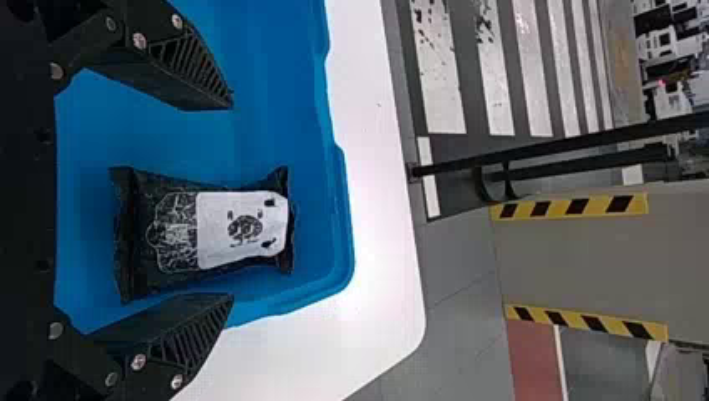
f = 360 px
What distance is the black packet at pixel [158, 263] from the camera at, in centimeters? Approximately 24.2 cm.
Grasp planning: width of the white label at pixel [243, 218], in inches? Approximately 2.5 in.
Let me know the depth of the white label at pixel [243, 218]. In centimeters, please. Approximately 26.1 cm.
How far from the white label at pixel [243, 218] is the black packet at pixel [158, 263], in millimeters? Approximately 62 mm.
